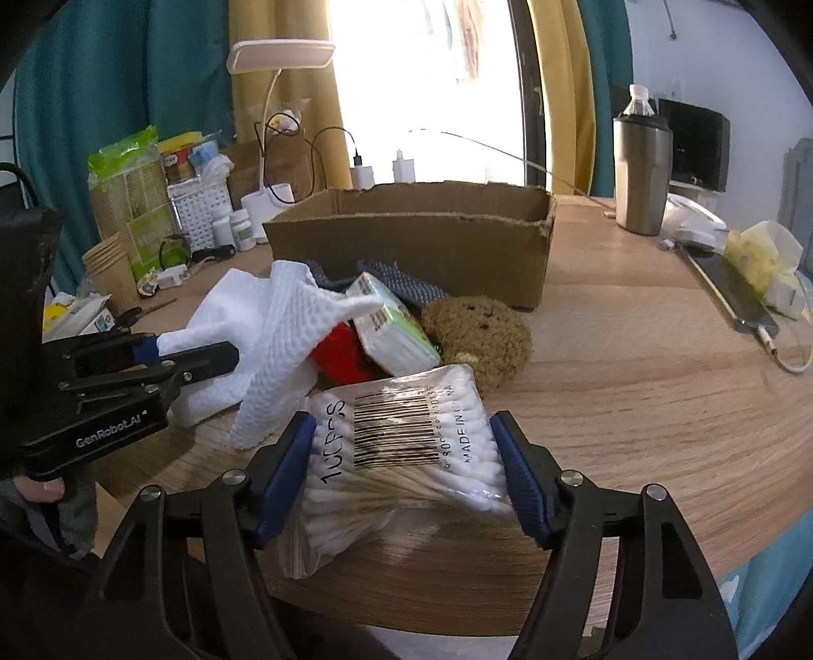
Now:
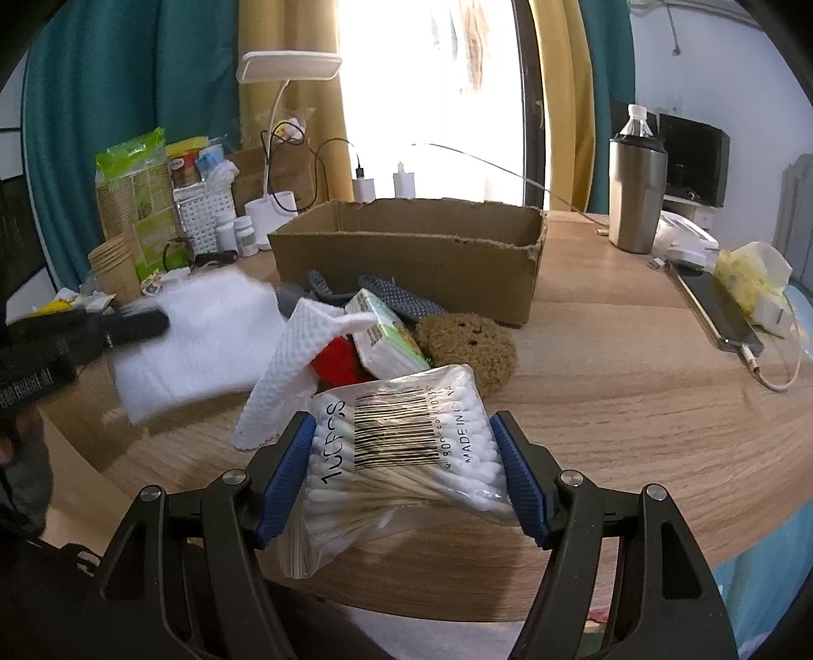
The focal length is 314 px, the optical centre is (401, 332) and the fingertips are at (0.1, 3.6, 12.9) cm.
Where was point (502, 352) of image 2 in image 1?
[516, 336]
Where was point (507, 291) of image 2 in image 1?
[518, 271]
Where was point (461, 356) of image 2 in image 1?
[471, 342]
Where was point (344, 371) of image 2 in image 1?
[346, 361]
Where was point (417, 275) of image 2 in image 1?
[421, 258]
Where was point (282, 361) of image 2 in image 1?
[281, 352]
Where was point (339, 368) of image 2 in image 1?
[341, 359]
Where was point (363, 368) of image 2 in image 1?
[366, 356]
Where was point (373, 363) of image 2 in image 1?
[377, 351]
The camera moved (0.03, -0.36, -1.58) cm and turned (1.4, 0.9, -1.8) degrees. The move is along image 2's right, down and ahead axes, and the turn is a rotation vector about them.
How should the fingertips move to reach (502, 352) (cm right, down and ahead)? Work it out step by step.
Match in image 1: (516, 336)
Lens distortion: small
Without the rotation = (516, 336) rotated by (-1.4, -0.9, 1.8) degrees = (510, 347)
Parallax in x = 510 - 502 = 8 px, too small to triangulate
Depth ≈ 17.7 cm
Right of the camera ≈ 5.9 cm
Down from the camera ≈ 1.2 cm
From the fingertips = (right, down, depth) - fingertips = (5.9, 1.2, 17.7) - (0.1, 3.6, 12.9) = (5.8, -2.4, 4.8) cm
Between the fingers? no
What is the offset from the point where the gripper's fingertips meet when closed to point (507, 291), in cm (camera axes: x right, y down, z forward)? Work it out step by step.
Match in image 1: (518, 271)
Lens distortion: small
Without the rotation = (518, 271) rotated by (-1.4, -0.9, 1.8) degrees = (514, 283)
Parallax in y = 283 - 291 = -8 px, too small to triangulate
Depth ≈ 21.3 cm
Right of the camera ≈ 7.5 cm
Down from the camera ≈ -2.9 cm
From the fingertips = (right, down, depth) - fingertips = (7.5, -2.9, 21.3) - (0.1, 3.6, 12.9) = (7.4, -6.5, 8.4) cm
Between the fingers? no
